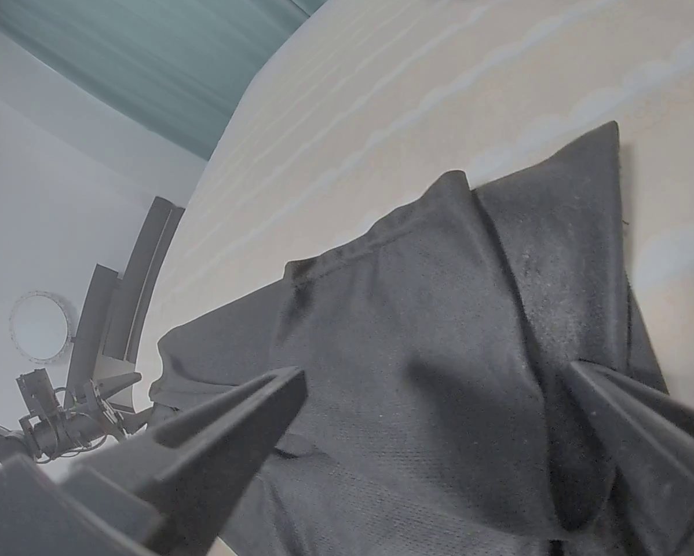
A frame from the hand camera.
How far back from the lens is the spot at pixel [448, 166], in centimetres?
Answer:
Somewhere near 14.6 cm.
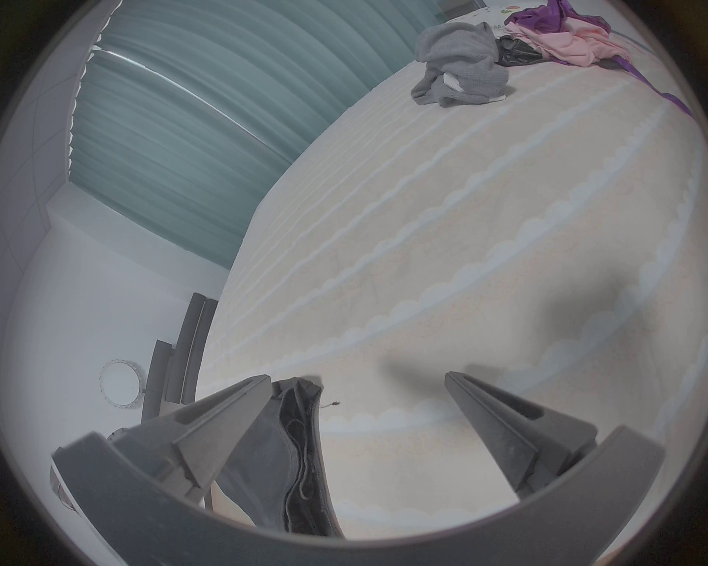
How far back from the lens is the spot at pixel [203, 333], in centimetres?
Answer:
Somewhere near 171.2 cm.
